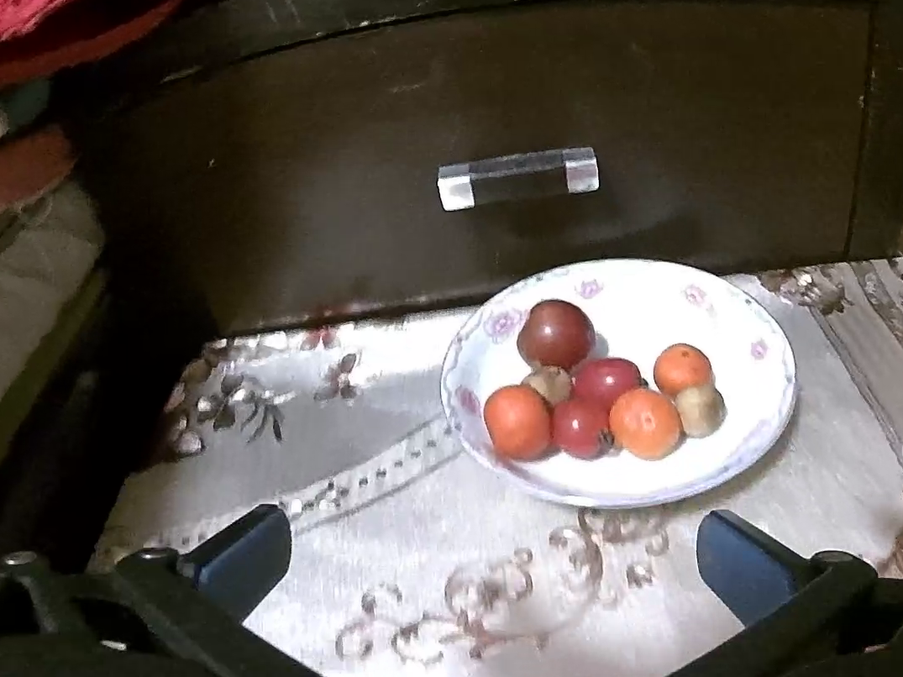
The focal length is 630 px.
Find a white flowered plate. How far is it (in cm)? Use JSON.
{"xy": [643, 306], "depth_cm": 36.5}
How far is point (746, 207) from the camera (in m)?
0.363
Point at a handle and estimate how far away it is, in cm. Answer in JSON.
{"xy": [545, 173], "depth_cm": 33.2}
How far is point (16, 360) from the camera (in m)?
0.280
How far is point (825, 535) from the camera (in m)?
0.245
